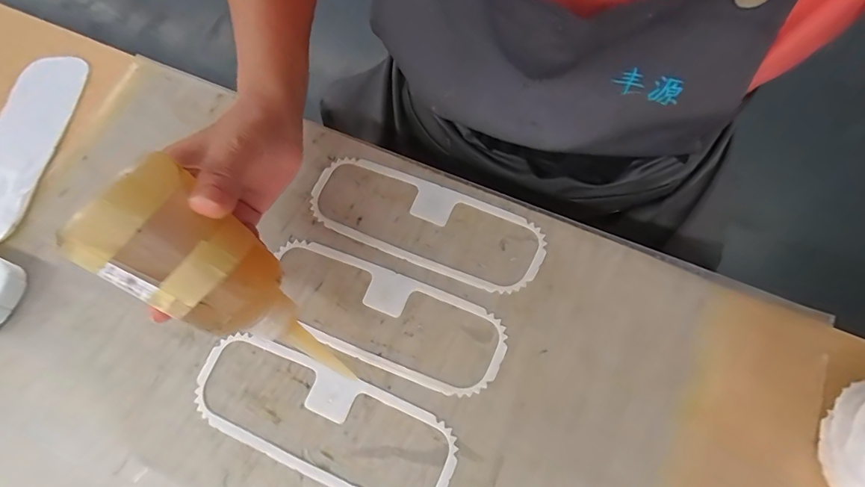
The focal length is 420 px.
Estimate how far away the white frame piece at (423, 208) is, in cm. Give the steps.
Edge pixels: (315, 182), (539, 267)
Physical size ≈ 19.4 cm
Size in the image = √((539 − 315)² + (267 − 182)²) = 240 px
Depth = focal length × physical size ÷ size in the image = 420 × 19.4 ÷ 240 = 33.9 cm
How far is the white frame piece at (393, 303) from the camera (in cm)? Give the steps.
Edge pixels: (276, 257), (506, 349)
Physical size ≈ 18.9 cm
Size in the image = √((506 − 276)² + (349 − 257)²) = 248 px
Depth = focal length × physical size ÷ size in the image = 420 × 18.9 ÷ 248 = 32.0 cm
